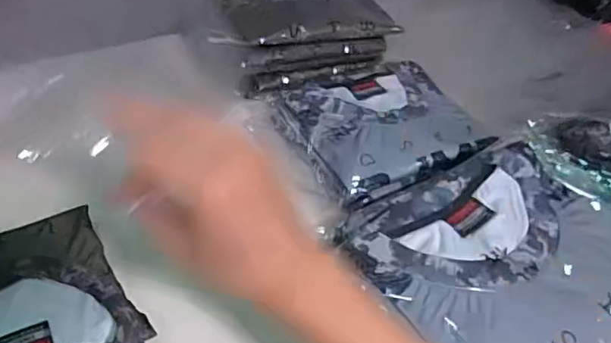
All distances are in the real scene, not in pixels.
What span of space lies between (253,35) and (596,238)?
38.9 centimetres

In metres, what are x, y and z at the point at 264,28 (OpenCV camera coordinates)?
(-0.047, -0.160, 0.599)

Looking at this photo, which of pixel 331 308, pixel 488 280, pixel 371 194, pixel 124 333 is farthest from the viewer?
pixel 371 194

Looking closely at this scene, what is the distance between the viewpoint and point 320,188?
55.1cm

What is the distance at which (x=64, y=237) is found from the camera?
43.8 cm

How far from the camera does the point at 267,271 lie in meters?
0.287

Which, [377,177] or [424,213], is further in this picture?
[377,177]

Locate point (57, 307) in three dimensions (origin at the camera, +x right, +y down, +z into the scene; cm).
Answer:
(-19.6, 10.7, 39.2)

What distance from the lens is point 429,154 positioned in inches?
22.39

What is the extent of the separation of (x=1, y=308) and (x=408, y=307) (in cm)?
31.9

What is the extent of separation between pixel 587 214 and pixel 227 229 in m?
0.366

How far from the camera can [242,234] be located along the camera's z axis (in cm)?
28.1

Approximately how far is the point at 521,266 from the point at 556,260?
34 millimetres

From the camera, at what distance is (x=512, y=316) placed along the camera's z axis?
1.348 ft

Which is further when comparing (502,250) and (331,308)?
(502,250)

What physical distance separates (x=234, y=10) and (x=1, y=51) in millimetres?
654

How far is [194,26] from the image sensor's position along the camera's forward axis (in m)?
0.623

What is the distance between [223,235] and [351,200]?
26.1 cm

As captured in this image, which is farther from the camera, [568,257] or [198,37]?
[198,37]

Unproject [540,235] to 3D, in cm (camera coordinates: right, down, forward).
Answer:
(19.8, 5.6, 46.3)

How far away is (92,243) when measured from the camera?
437mm

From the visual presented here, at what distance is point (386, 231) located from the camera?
0.464m

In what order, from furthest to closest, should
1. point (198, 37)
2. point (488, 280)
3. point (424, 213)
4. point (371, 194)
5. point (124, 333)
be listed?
point (198, 37) > point (371, 194) > point (424, 213) > point (488, 280) > point (124, 333)
